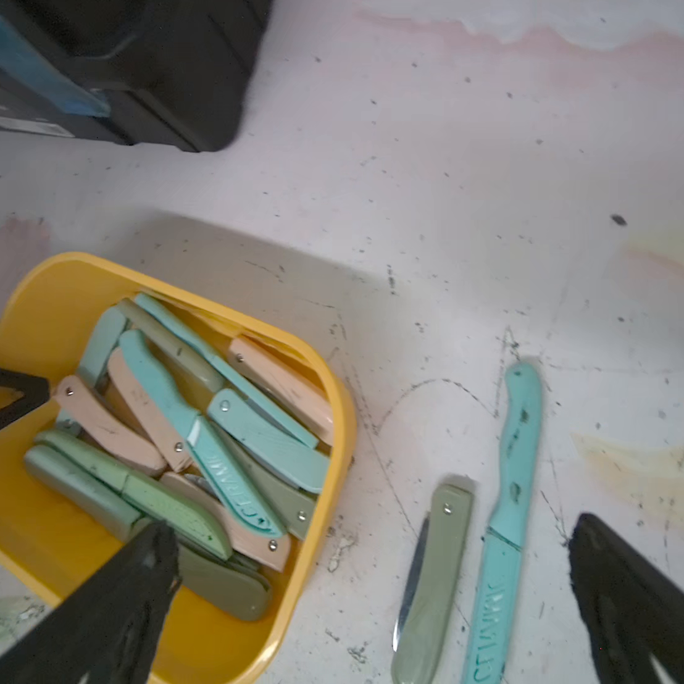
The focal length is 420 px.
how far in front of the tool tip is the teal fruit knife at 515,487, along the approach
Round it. Approx. 4 in.
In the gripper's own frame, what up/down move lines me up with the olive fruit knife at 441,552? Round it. The gripper should go 5 in down.
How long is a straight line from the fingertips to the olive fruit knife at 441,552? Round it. The olive fruit knife at 441,552 is 6 in away.
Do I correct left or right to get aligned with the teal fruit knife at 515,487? Going by the photo, right.
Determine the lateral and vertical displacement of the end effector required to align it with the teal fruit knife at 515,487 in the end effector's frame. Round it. Move 3 in right and 4 in down.
